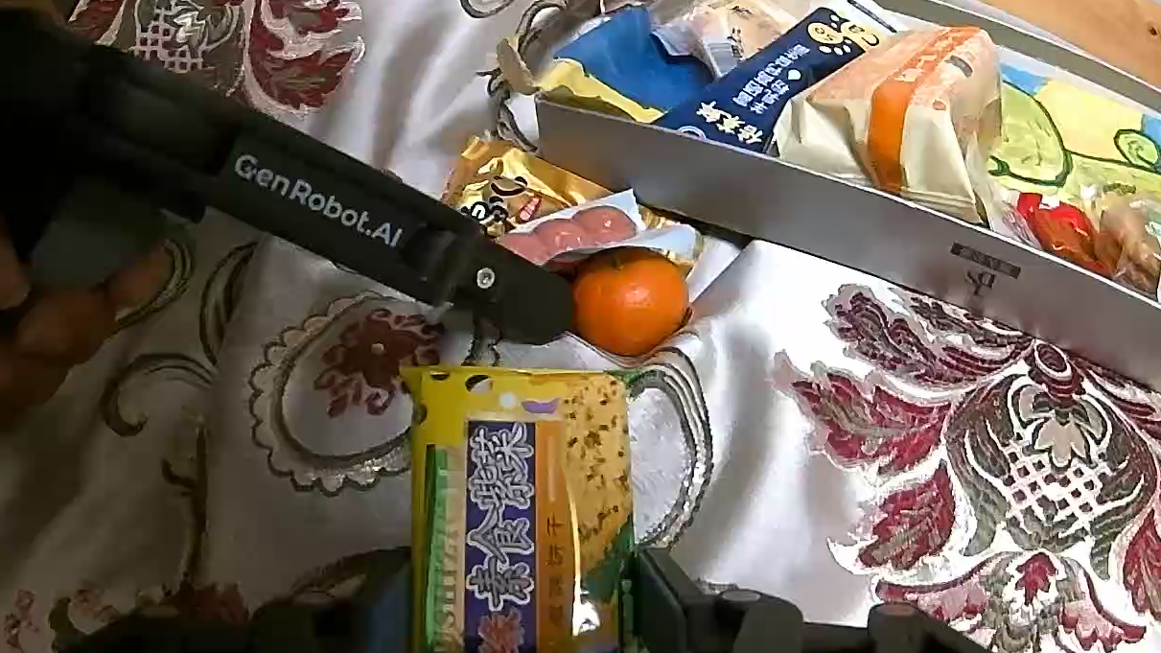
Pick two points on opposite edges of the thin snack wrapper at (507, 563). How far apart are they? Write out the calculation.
Real size ≈ 4.1 cm
Endpoints: (413, 563), (625, 564)
Size in pixels = √((625 − 413)² + (564 − 563)²) = 212 px
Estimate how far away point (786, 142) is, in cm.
22.4
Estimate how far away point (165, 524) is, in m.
0.17
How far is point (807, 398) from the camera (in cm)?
18.1
